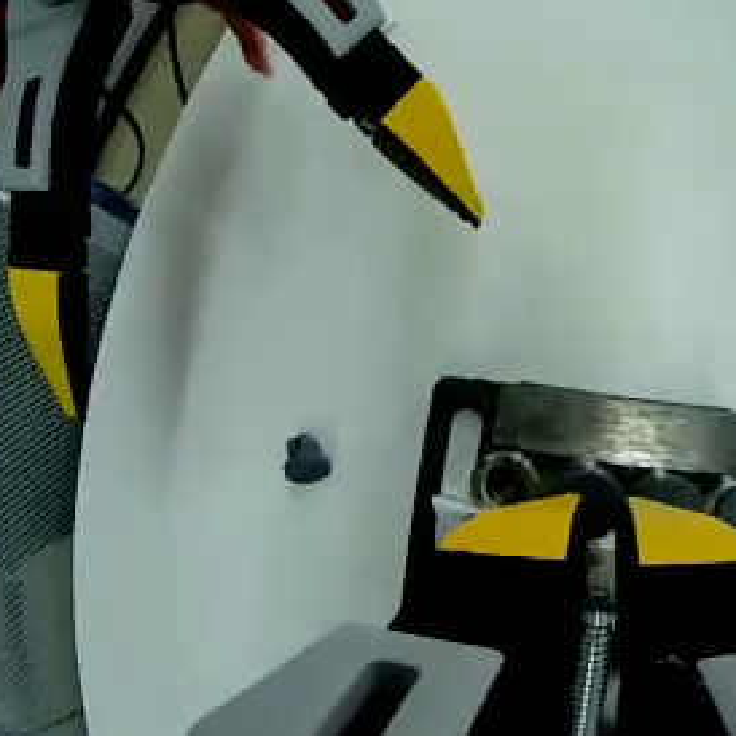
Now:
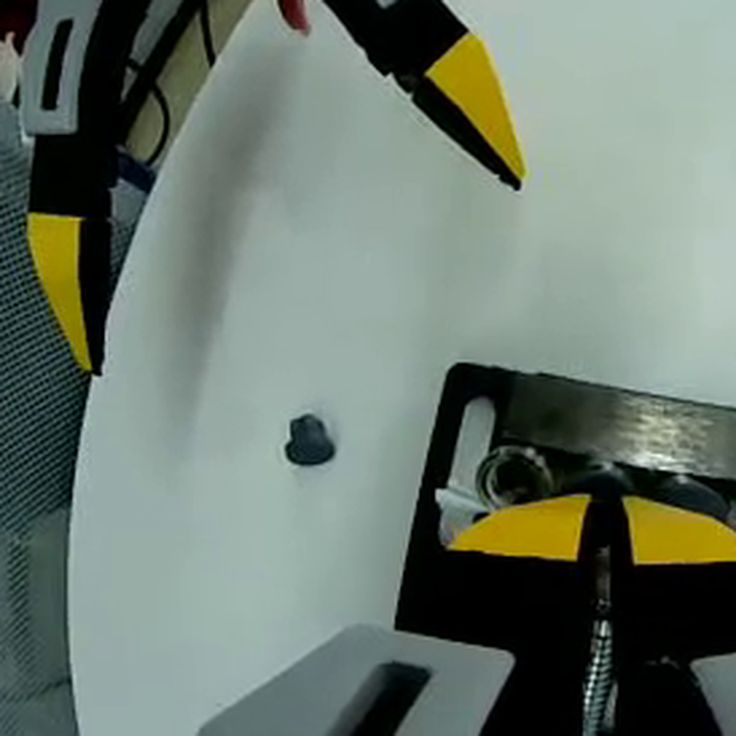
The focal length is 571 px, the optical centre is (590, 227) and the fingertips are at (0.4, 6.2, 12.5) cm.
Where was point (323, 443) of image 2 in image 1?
[319, 460]
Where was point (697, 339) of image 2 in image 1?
[666, 343]
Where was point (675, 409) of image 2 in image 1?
[651, 410]
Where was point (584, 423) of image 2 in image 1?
[567, 427]
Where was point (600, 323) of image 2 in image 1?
[573, 333]
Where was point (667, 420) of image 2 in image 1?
[643, 420]
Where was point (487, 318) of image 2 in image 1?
[465, 334]
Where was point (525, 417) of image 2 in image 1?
[511, 424]
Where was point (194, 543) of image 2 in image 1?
[197, 564]
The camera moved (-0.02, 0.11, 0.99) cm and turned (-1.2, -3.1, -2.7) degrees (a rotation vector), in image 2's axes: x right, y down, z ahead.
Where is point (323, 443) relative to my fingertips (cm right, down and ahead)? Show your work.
Same point in image 1: (319, 460)
Lens distortion: too large to triangulate
Depth: about 17.9 cm
Right of the camera: about -9.6 cm
Down from the camera: about 7.8 cm
From the fingertips = (right, down, depth) - fingertips = (-9.6, 7.8, 17.9) - (0.4, 6.2, 12.5) = (-10.0, 1.6, 5.4) cm
Would closing now pinch that exact spot? no
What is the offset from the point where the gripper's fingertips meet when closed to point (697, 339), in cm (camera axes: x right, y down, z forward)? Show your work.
Same point in image 1: (666, 343)
Lens distortion: small
With the camera's turn undone = (666, 343) rotated by (1.2, 3.1, 2.7) degrees = (692, 336)
Parallax in x = 692 - 697 = -5 px, too small to triangulate
Depth: about 20.7 cm
Right of the camera: about 4.0 cm
Down from the camera: about 4.2 cm
From the fingertips = (right, down, depth) - fingertips = (4.0, 4.2, 20.7) - (0.4, 6.2, 12.5) = (3.6, -2.0, 8.2) cm
Would closing now pinch that exact spot? no
